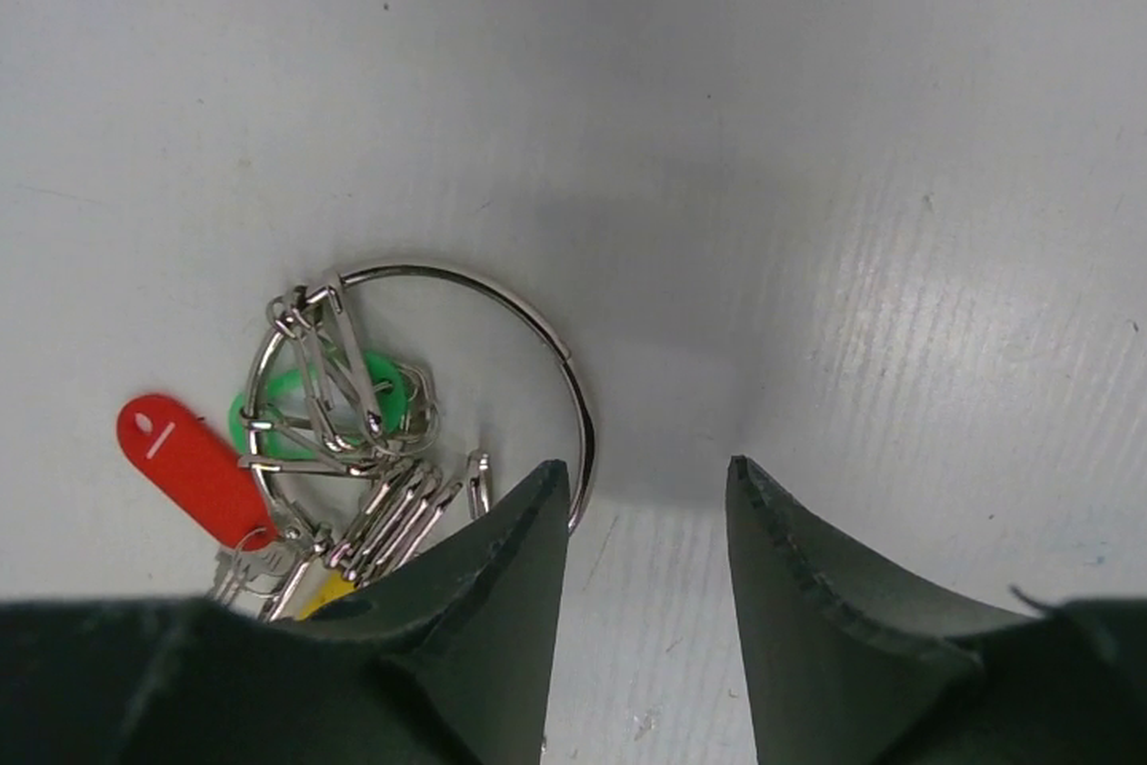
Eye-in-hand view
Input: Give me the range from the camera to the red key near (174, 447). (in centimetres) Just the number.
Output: 17.1
